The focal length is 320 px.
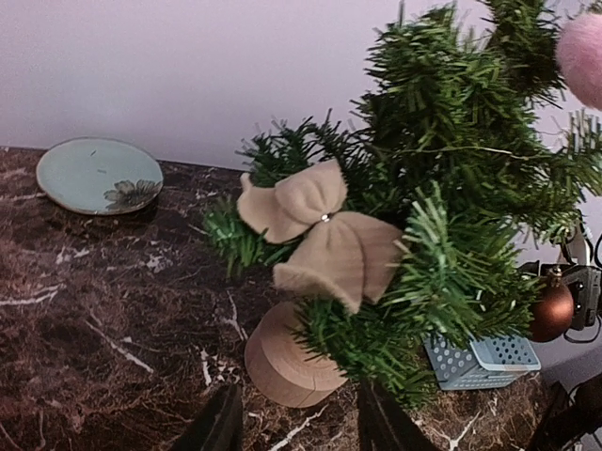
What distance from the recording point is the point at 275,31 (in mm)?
499

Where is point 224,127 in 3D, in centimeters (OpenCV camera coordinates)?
(-13.2, -19.2, 59.3)

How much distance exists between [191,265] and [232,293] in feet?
0.207

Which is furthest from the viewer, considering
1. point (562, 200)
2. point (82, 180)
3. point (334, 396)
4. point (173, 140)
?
point (173, 140)

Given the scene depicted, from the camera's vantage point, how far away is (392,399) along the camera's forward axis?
7.6cm

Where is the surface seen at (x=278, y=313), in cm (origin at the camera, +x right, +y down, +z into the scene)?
(-1.4, 8.9, 32.4)

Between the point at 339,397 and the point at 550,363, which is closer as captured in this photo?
the point at 339,397

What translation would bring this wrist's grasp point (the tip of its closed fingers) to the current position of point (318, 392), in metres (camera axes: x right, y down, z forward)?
(0.021, 0.101, 0.183)

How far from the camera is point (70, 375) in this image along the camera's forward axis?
0.709ft

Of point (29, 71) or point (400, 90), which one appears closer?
point (400, 90)

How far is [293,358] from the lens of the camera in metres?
0.289

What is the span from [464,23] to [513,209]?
2.534ft

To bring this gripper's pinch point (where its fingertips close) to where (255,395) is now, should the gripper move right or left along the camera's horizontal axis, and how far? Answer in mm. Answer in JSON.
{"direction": "left", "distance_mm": 40}

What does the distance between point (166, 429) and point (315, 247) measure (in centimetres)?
21.3

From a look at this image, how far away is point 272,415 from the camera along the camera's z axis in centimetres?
28.0

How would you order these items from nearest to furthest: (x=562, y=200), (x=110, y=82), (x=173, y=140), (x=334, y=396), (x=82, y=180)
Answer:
(x=562, y=200) < (x=334, y=396) < (x=82, y=180) < (x=110, y=82) < (x=173, y=140)

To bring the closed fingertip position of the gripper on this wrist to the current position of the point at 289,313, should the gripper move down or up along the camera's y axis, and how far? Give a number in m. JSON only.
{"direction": "down", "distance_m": 0.035}

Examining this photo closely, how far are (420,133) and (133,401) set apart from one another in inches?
11.66

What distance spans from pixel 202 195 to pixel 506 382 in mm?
617

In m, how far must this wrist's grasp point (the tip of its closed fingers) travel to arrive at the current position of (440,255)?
0.084

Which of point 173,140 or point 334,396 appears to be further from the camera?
point 173,140

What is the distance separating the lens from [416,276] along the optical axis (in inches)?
5.18

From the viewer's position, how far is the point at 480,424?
0.365 metres

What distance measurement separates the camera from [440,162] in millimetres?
147

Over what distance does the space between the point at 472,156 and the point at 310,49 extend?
510 millimetres

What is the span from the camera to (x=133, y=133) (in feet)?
1.679

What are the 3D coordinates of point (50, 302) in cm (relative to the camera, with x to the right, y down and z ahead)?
(-24.5, 7.6, 25.6)
